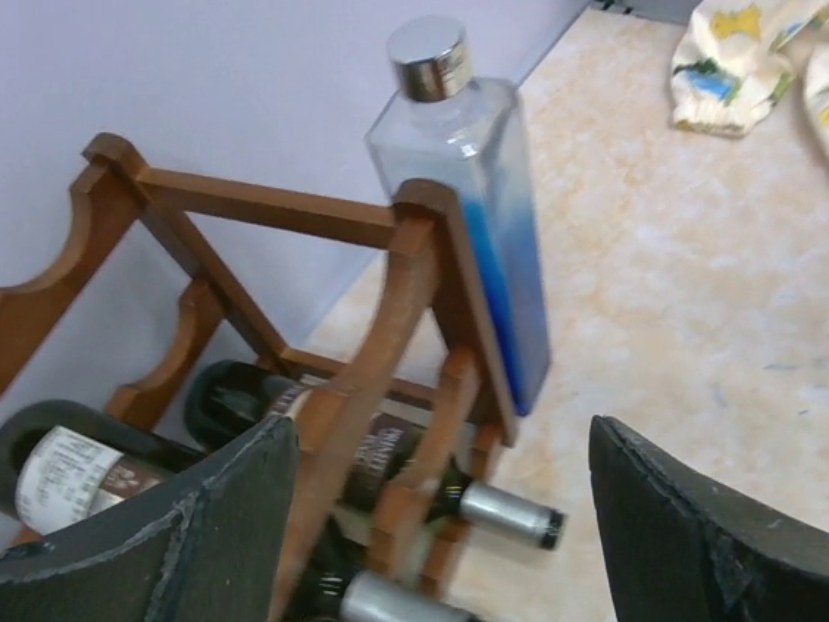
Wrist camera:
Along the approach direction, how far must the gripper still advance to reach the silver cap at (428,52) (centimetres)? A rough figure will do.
19 centimetres

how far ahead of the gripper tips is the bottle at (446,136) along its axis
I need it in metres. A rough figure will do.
0.18 metres

